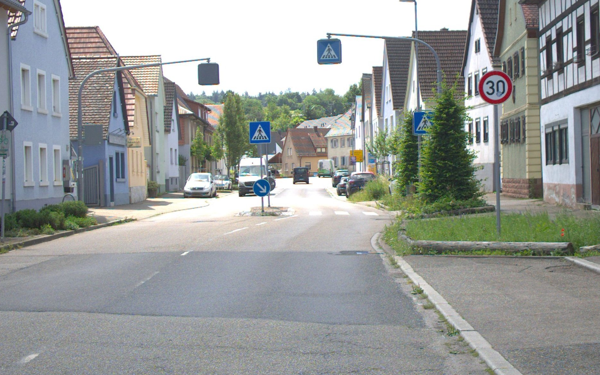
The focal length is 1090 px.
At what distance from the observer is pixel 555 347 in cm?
913

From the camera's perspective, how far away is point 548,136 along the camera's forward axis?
41569 millimetres

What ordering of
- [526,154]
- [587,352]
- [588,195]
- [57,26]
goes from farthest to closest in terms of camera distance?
[526,154] → [57,26] → [588,195] → [587,352]

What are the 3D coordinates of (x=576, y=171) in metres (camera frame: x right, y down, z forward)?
(8.55, -0.50, 33.82)

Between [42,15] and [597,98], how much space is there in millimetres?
18567

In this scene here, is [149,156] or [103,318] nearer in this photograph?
[103,318]

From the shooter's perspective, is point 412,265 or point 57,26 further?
point 57,26

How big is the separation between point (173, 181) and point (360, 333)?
230ft

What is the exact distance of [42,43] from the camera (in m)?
37.0

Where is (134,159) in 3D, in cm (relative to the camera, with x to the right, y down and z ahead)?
(-810, -136, 5339)

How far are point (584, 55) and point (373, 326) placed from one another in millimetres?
23170

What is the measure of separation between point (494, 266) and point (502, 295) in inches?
140

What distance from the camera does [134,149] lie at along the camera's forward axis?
53.2m

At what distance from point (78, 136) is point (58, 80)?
10.9ft

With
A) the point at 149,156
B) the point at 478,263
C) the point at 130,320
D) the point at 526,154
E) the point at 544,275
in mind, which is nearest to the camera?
the point at 130,320

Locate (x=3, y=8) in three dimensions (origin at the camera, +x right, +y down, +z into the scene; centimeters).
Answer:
(-877, -525, 3238)

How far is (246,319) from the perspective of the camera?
36.9 feet

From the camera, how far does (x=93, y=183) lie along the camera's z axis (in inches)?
1658

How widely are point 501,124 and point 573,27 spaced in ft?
65.4

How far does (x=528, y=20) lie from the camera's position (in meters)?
43.7

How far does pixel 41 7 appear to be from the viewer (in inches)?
1452

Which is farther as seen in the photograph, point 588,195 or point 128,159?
point 128,159

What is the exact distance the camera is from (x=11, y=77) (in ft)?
108
